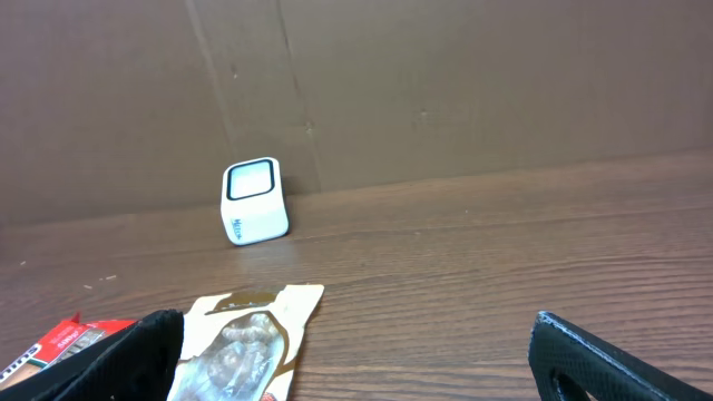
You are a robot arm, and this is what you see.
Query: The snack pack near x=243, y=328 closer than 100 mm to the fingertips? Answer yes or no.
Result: No
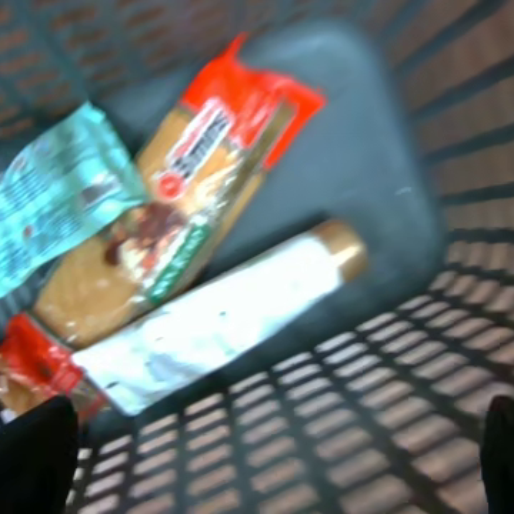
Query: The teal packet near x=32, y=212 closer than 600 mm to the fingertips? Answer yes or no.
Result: Yes
